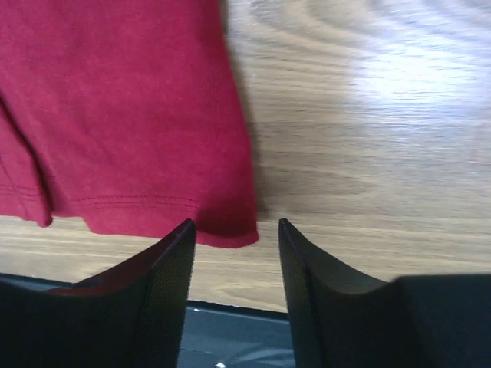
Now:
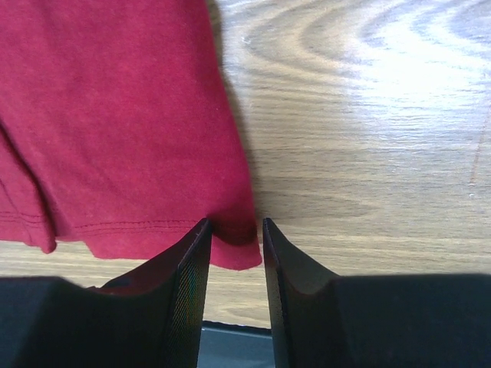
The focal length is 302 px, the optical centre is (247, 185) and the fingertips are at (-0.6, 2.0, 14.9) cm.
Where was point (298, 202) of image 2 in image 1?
[297, 178]
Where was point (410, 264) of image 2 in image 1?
[407, 245]
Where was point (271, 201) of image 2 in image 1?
[271, 177]
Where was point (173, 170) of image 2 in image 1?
[172, 142]
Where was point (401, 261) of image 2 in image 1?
[399, 241]
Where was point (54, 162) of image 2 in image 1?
[51, 133]
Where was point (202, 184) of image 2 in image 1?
[201, 157]
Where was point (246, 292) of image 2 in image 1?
[243, 272]
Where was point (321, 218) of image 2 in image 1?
[320, 196]
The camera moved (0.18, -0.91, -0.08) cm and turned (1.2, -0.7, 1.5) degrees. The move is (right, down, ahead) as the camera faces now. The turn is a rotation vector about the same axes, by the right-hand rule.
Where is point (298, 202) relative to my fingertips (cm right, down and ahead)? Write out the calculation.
Same point in image 1: (297, 178)
Lens distortion: small
Corrected for the turn = (297, 178) rotated by (-1.2, 0.7, -1.5) degrees = (301, 183)
Parallax in y = 183 - 202 = -19 px
Pixels from centre = 183 - 185 = -2 px
Depth = (focal length × move down - pixels from centre × move ahead) / parallax = (302 × (-0.91) - (-2) × (-0.08)) / (-19) = (-274.82 - 0.16) / (-19) = -274.98 / (-19) = 14.5 cm
Right of the camera = (x - centre x) × depth / focal length = (298 - 247) × 14.5 / 302 = 2.4 cm
Down from the camera = (y - centre y) × depth / focal length = (202 - 185) × 14.5 / 302 = 0.8 cm
From the fingertips = (right, down, depth) - fingertips = (2.4, 0.8, 14.5) - (-0.6, 2.0, 14.9) = (3.0, -1.2, -0.4) cm
Between the fingers? maybe
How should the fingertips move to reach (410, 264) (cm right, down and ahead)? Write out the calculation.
Same point in image 1: (407, 245)
Lens distortion: small, but there's too little parallax to triangulate reliably
Estimated depth ≈ 15.5 cm
Right of the camera = (x - centre x) × depth / focal length = (410 - 247) × 15.5 / 302 = 8.4 cm
Down from the camera = (y - centre y) × depth / focal length = (264 - 185) × 15.5 / 302 = 4.1 cm
From the fingertips = (right, down, depth) - fingertips = (8.4, 4.1, 15.5) - (-0.6, 2.0, 14.9) = (9.0, 2.1, 0.6) cm
Between the fingers? no
